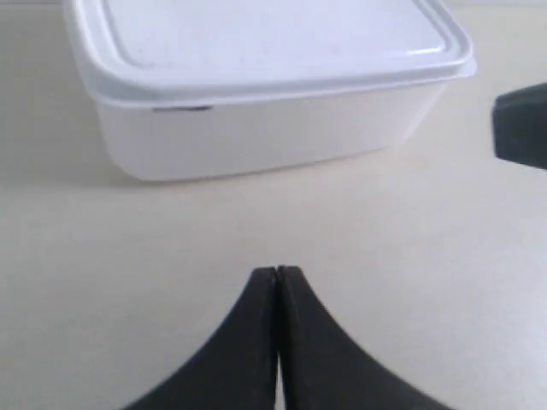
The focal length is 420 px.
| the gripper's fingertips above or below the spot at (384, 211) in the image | below |
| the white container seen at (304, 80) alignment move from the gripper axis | 1.1 cm to the right, 5.3 cm up |
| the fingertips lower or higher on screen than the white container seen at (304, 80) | lower |
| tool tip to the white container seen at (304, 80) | 8.7 cm |
